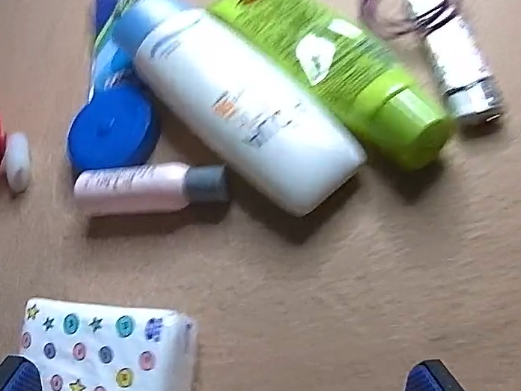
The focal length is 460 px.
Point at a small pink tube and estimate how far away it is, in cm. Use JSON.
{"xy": [171, 186], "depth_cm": 19.3}
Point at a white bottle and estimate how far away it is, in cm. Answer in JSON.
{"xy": [228, 91], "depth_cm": 18.5}
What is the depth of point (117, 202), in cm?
20.3
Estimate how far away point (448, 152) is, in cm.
17.2
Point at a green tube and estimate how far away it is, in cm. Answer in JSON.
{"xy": [324, 51], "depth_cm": 19.4}
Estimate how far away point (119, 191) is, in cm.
20.0
